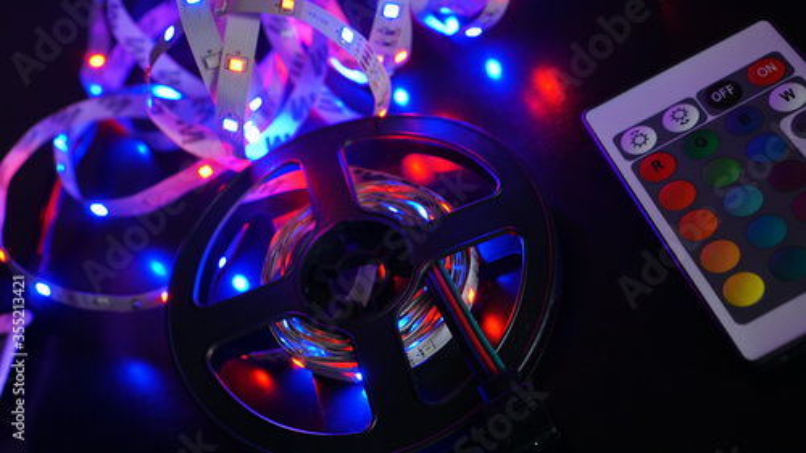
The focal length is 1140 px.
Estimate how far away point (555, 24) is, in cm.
32.3
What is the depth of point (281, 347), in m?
0.285
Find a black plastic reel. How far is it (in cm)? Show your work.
Pixel: (381, 323)
Endpoints: (178, 368), (545, 207)
Span in the image = √((545 − 178)² + (368 − 207)²) = 401 px
True span ≈ 9.9 cm
Depth = focal length × true span ÷ span in the image = 1140 × 9.9 ÷ 401 = 28.1 cm
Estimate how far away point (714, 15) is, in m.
0.305
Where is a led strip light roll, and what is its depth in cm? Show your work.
Pixel: (411, 311)
Endpoints: (300, 365), (440, 197)
Span in the image = √((440 − 300)² + (365 − 197)²) = 219 px
True span ≈ 5.4 cm
Depth = focal length × true span ÷ span in the image = 1140 × 5.4 ÷ 219 = 28.1 cm
